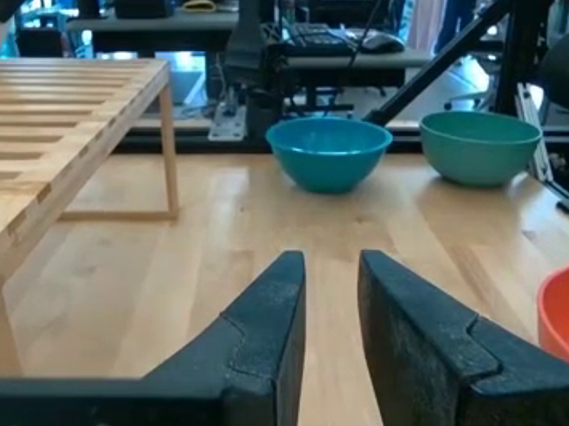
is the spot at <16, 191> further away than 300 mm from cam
No.
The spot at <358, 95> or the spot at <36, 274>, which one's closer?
The spot at <36, 274>, by the look of it.
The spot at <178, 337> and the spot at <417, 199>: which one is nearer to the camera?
The spot at <178, 337> is closer to the camera.
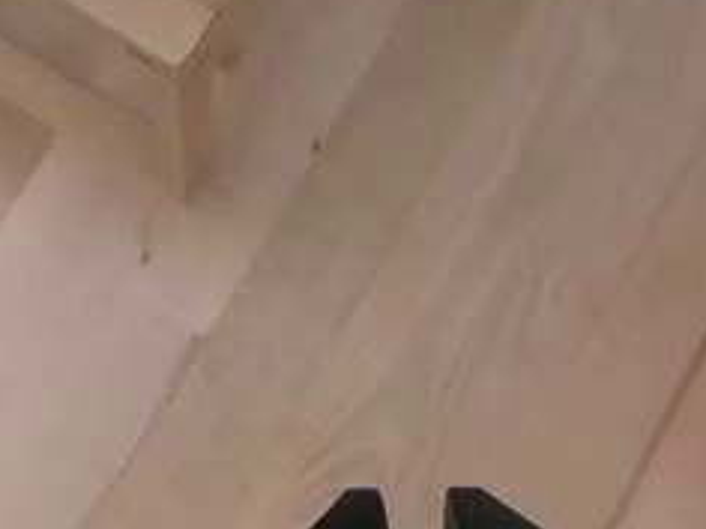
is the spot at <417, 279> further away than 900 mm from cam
No.
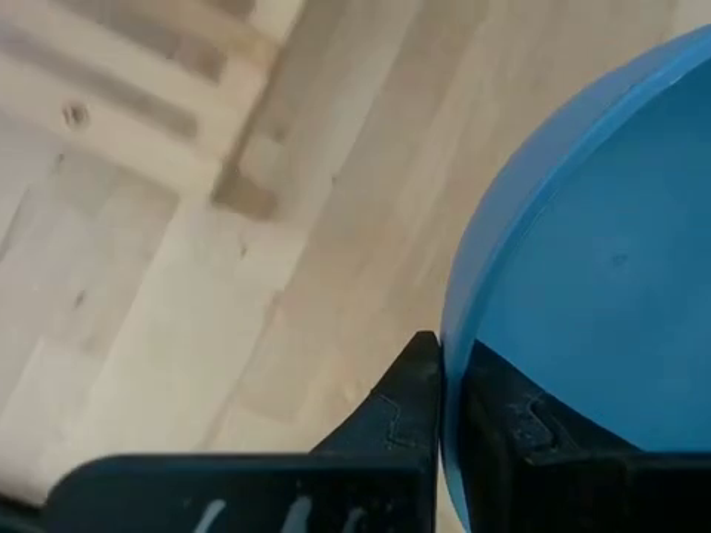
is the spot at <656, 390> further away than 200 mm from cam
No.
